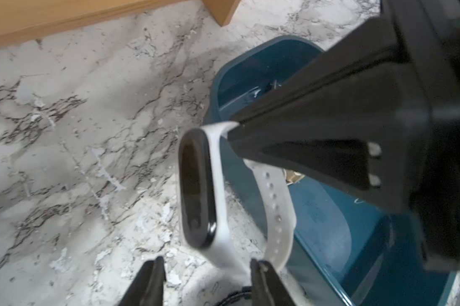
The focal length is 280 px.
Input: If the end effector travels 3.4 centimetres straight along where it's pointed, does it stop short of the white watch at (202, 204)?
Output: Nope
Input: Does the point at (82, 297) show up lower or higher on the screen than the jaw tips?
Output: Lower
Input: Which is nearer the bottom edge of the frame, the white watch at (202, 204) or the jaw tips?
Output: The jaw tips
